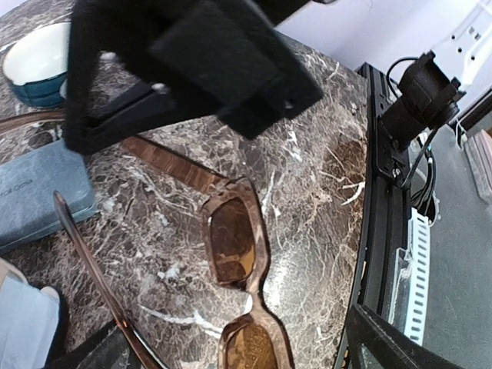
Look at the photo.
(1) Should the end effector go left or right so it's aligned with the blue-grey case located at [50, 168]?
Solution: Left.
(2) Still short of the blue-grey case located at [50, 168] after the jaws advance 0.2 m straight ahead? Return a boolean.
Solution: False
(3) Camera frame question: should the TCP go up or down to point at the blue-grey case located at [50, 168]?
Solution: Up.
